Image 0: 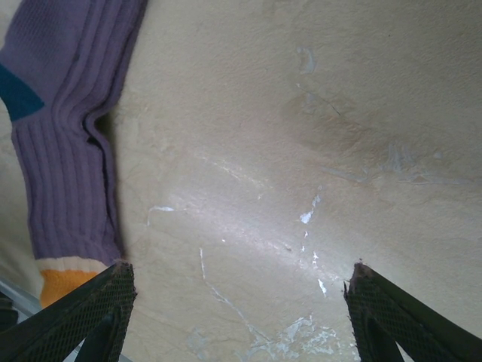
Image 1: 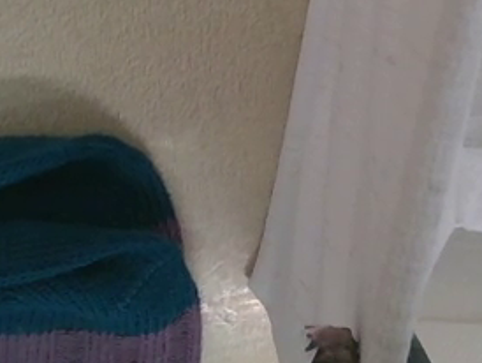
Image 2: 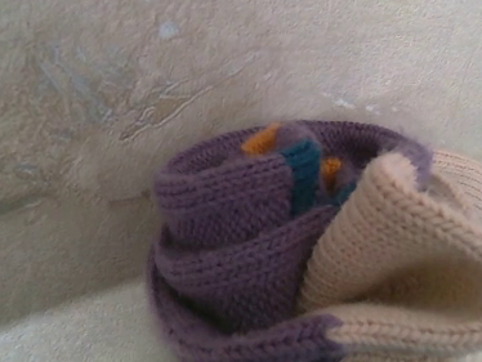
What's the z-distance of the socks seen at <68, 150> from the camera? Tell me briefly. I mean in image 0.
213 millimeters from the camera.
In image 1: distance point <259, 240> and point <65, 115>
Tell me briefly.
Just about 54 millimeters.
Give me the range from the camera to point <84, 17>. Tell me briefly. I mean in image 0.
Around 190 millimeters.
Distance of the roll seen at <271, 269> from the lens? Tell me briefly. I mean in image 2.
Approximately 76 millimeters.
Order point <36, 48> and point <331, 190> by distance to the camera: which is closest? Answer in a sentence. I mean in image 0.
That's point <331, 190>.
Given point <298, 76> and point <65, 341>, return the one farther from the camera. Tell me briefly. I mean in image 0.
point <298, 76>
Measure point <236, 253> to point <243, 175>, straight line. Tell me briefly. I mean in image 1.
Approximately 21 millimeters.
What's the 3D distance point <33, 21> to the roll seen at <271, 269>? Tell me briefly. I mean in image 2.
Best guess: 54 millimeters.
